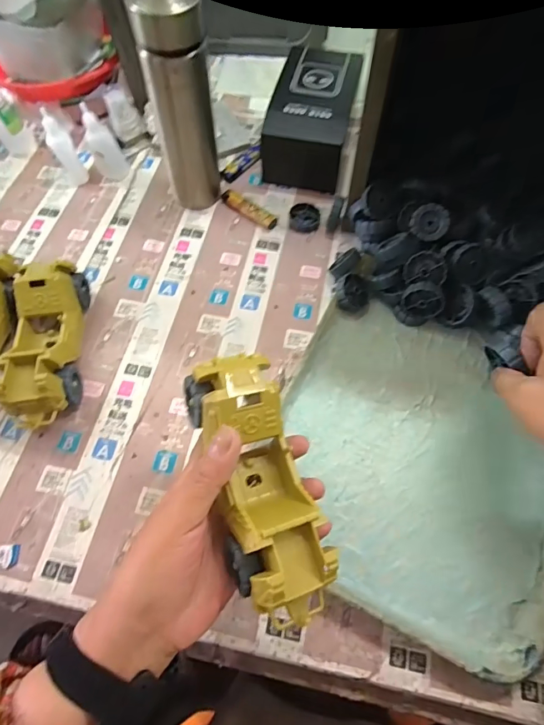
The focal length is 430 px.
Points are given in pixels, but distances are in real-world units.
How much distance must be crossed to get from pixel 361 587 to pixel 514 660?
0.380ft

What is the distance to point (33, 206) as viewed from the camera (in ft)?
1.839

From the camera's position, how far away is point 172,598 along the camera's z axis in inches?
9.68

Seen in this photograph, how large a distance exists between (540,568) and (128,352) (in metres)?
0.419

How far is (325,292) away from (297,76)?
280 millimetres

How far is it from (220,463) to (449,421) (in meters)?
0.246

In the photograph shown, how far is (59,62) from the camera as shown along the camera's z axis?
55.6cm

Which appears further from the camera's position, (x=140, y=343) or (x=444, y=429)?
(x=140, y=343)

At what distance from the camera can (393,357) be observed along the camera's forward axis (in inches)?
17.19

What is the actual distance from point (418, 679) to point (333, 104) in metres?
0.578

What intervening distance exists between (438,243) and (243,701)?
1.447ft

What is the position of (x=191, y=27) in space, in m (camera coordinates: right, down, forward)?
(-0.072, -0.300, 0.383)

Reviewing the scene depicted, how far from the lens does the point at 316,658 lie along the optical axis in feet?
1.068

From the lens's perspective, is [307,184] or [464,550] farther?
[307,184]

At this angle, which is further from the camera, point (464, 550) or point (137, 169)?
point (137, 169)

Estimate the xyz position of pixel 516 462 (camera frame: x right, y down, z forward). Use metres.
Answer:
(0.221, 0.090, 0.386)

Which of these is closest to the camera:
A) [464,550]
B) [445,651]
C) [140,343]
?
[445,651]

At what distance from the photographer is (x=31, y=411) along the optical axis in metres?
0.383

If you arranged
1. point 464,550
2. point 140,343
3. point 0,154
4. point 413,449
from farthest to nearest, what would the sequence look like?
1. point 0,154
2. point 140,343
3. point 413,449
4. point 464,550

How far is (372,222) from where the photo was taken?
45.2cm

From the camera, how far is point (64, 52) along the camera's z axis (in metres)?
0.550

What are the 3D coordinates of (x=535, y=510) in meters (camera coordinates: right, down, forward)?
(0.225, 0.126, 0.366)

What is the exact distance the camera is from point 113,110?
0.562m
